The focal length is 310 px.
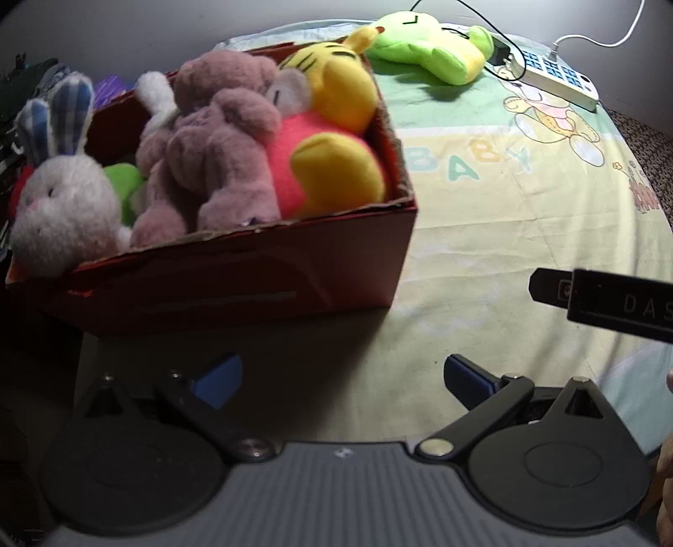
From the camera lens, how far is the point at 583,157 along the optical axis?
1.041 feet

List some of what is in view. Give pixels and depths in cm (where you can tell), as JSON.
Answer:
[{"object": "rabbit", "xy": [59, 211]}, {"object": "red box", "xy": [236, 290], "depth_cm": 17.9}]

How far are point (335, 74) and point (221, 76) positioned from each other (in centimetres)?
7.0

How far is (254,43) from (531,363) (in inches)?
25.86

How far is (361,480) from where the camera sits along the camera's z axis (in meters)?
0.050

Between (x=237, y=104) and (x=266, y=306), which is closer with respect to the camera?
(x=237, y=104)

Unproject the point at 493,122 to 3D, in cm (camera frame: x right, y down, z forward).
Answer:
(18.9, -20.5, 33.8)

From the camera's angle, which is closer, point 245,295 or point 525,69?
point 245,295

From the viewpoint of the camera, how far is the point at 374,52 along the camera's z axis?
374 mm

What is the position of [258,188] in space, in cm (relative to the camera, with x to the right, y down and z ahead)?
(-4.4, -4.6, 14.8)

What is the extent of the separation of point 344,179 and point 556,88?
50.8 cm

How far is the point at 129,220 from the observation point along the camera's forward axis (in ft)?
0.588

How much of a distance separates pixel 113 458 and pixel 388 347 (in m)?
0.206

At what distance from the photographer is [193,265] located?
0.144 m

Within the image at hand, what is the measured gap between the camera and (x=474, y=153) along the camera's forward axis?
1.032ft

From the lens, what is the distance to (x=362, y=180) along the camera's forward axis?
130 mm

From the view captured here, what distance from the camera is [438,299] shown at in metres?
0.248

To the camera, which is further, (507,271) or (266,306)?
(507,271)
